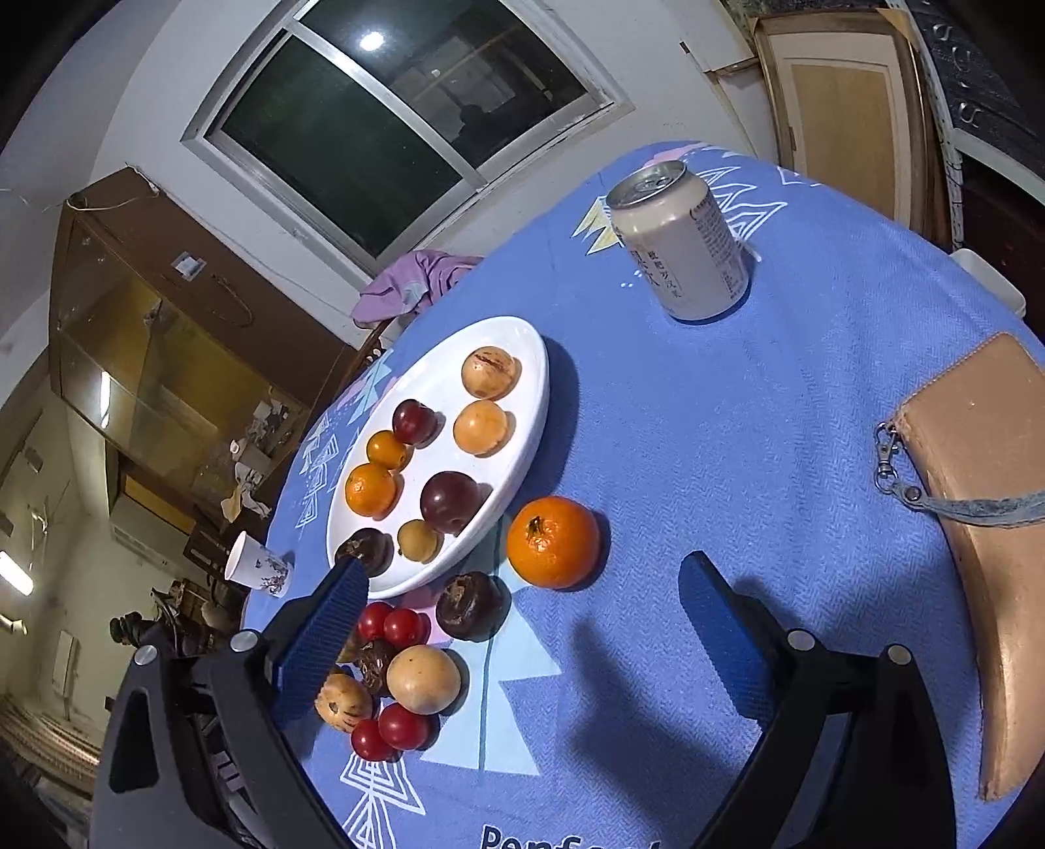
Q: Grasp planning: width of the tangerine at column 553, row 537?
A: 0.043 m
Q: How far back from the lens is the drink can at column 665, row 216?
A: 0.174 m
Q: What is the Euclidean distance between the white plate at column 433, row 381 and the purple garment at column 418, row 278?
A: 0.786 m
